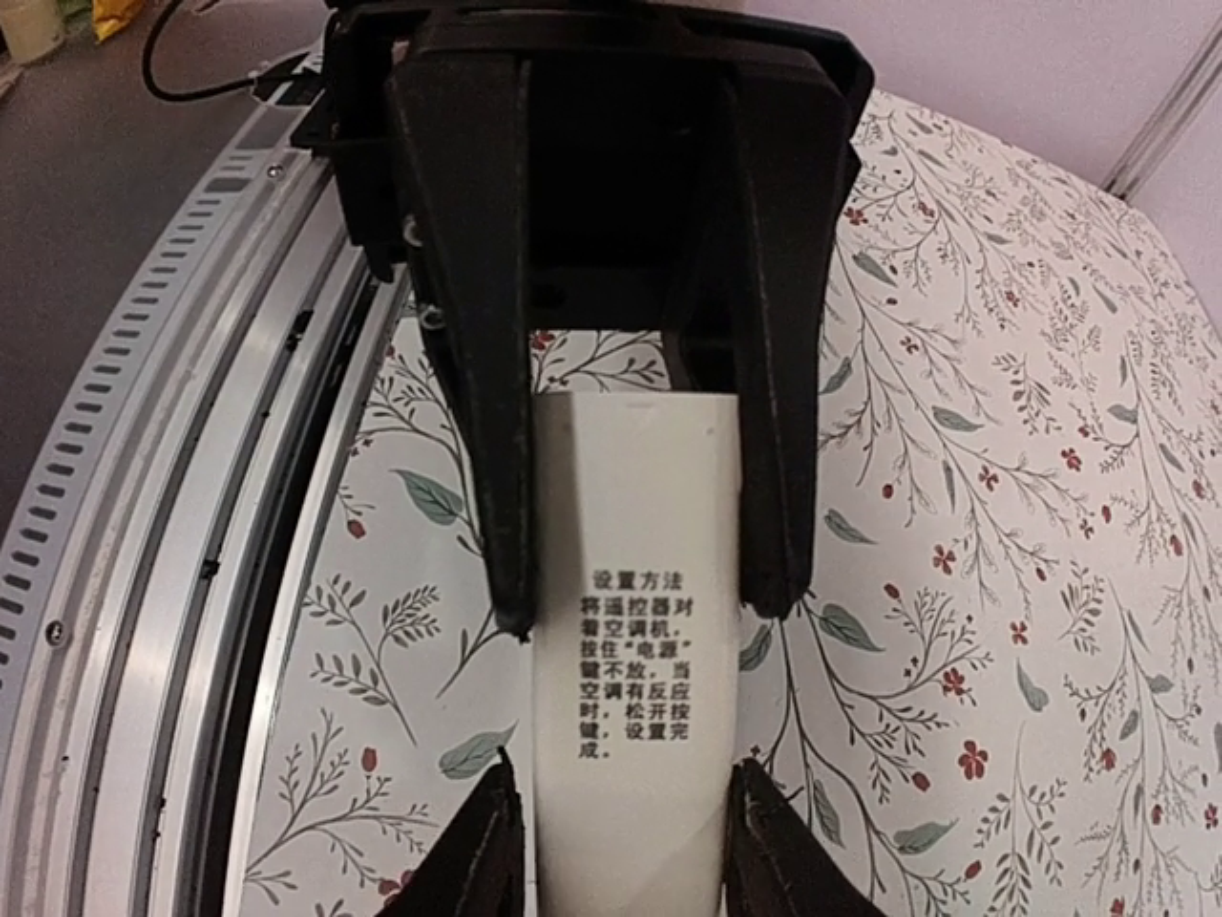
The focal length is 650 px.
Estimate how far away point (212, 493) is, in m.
0.232
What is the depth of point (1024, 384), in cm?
34.2
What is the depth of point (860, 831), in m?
0.207
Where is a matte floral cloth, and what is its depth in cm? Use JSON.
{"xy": [982, 707], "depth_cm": 23.9}
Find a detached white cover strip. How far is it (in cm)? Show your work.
Position in the image: (638, 469)
Edges: (533, 655), (736, 655)
Apparent size = 736 - 533 = 203 px
Real size ≈ 2.7 cm
Depth = focal length * real size / apparent size = 650 * 2.7 / 203 = 8.6 cm
